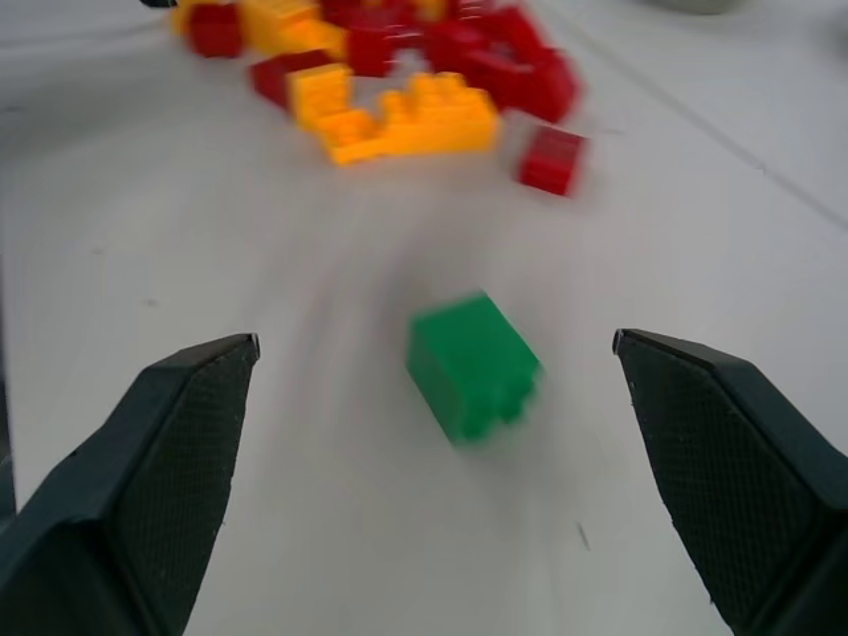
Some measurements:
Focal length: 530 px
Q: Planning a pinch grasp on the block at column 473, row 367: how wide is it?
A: 42 mm.
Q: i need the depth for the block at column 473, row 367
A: 168 mm.
